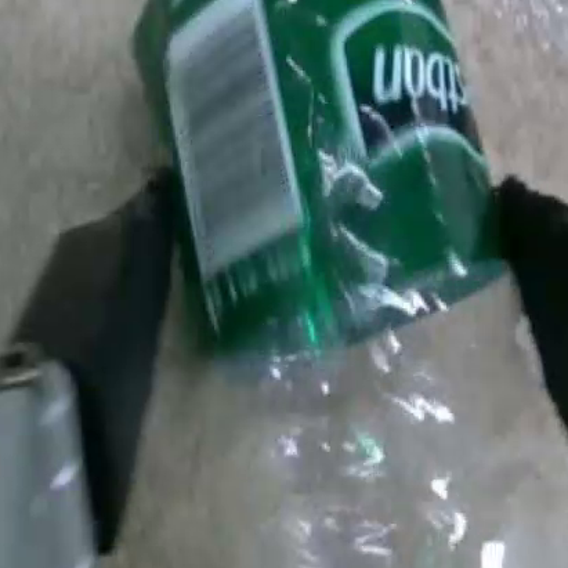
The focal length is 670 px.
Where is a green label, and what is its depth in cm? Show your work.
Position in the image: (296, 47)
Edge pixels: (170, 143), (460, 72)
Size in the image = sqrt((460 - 170)^2 + (143 - 72)^2) = 299 px
Physical size: about 5.5 cm
Depth = focal length * physical size / size in the image = 670 * 5.5 / 299 = 12.3 cm
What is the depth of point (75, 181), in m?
0.144
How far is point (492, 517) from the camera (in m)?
0.175
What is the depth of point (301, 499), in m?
0.152
